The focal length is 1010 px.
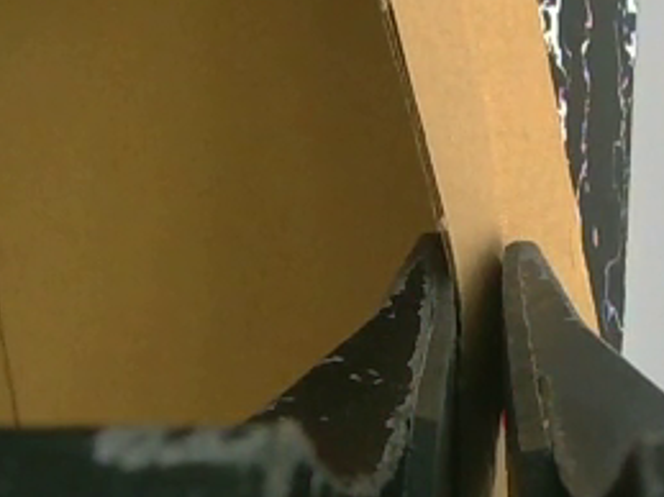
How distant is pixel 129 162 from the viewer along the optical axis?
205mm

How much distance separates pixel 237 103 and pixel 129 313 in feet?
0.176

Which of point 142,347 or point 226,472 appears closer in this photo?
point 226,472

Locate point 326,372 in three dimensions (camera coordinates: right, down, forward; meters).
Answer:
(0.000, 0.011, 0.097)

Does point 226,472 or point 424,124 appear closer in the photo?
point 226,472

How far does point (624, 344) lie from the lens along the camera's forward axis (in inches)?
22.26

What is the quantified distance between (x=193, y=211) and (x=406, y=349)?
0.103m

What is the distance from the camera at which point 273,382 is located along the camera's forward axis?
0.198m

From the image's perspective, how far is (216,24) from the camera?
0.184 metres

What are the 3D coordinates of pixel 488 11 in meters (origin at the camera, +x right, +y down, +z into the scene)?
(0.023, -0.034, 0.142)

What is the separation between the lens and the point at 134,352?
0.708 ft

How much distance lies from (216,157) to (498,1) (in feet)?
0.221

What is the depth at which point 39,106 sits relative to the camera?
0.218m

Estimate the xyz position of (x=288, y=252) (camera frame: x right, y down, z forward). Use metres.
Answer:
(-0.007, 0.000, 0.186)

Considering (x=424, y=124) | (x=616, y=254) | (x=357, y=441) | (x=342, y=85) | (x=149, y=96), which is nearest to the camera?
(x=357, y=441)

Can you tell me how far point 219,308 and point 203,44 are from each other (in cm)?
5.0

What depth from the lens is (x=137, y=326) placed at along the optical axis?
21.3cm

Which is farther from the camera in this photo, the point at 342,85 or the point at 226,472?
the point at 342,85

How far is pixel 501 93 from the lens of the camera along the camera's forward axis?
5.63 inches

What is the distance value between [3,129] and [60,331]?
1.78 inches

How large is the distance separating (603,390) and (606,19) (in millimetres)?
536

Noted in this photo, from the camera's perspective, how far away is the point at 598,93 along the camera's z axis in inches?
22.31

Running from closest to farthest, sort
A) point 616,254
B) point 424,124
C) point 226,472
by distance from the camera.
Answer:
point 226,472 → point 424,124 → point 616,254
